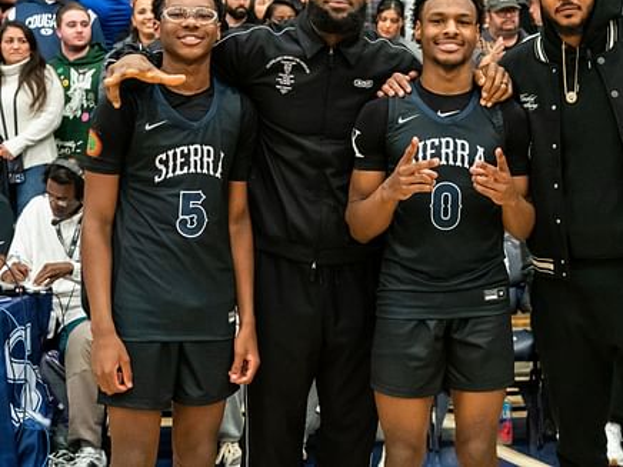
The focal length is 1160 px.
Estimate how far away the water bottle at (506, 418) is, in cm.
671.1
